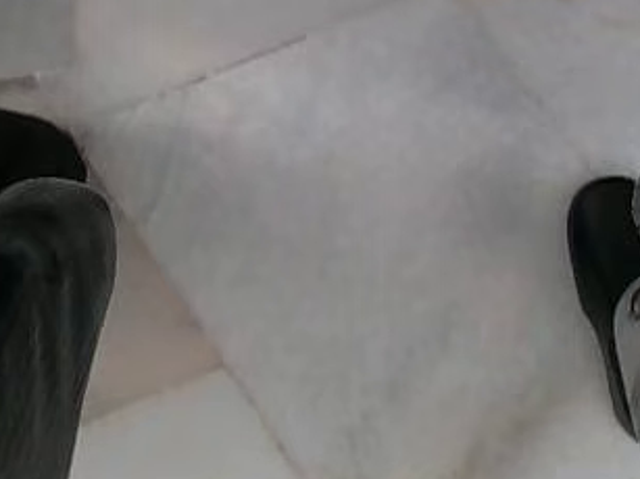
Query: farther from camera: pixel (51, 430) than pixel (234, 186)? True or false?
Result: False.
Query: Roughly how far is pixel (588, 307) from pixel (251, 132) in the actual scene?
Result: 28.2 cm.
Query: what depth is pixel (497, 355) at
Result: 64.0 cm.
